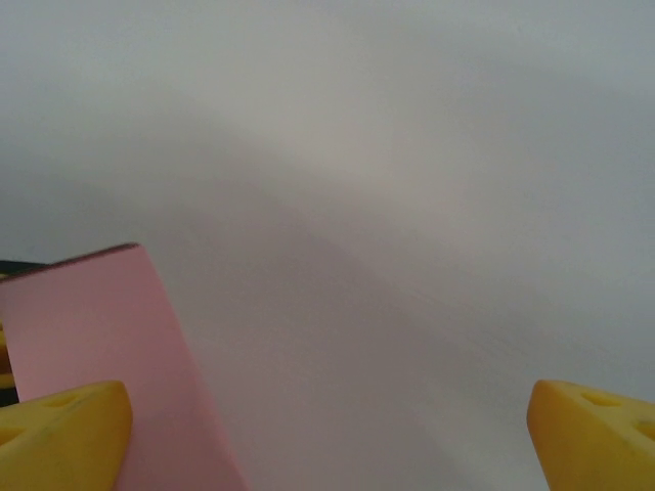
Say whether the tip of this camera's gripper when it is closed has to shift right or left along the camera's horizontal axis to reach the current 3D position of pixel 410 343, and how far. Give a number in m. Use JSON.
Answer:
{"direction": "right", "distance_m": 0.038}

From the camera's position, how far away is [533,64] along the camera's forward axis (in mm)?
241

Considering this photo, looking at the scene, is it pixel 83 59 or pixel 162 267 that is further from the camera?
pixel 83 59

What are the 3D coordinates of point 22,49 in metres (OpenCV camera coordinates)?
(-0.241, -0.153, 0.311)

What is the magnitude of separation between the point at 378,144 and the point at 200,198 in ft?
0.363

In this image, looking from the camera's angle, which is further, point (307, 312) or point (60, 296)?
point (307, 312)

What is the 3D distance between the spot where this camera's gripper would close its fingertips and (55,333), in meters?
0.076

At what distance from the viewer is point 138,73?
11.20 inches

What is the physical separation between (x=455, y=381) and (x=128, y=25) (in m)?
0.338

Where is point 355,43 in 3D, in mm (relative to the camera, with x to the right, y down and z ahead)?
(17, -135, 266)

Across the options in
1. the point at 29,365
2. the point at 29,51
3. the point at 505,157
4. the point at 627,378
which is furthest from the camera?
the point at 29,51

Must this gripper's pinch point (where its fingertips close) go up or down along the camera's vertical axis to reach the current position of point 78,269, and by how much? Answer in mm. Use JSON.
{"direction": "up", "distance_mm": 29}

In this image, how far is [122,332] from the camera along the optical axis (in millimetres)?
109

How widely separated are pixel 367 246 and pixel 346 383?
0.071 meters

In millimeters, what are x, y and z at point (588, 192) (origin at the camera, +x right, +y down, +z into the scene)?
(136, -27, 208)

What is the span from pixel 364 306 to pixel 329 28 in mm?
196

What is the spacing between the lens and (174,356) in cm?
11.1

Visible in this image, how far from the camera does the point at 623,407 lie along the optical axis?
0.249 ft

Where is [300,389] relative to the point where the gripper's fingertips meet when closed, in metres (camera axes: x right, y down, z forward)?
(-0.015, 0.034, 0.099)

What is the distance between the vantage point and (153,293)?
0.119 metres

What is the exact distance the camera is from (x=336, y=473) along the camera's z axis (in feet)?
0.581

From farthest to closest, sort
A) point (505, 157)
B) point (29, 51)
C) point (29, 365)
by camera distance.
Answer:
point (29, 51) > point (505, 157) > point (29, 365)

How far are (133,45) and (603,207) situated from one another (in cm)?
32.8

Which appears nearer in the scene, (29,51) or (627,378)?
(627,378)

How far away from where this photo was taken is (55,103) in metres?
0.285

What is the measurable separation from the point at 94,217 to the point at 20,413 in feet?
0.650

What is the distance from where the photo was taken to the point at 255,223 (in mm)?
228
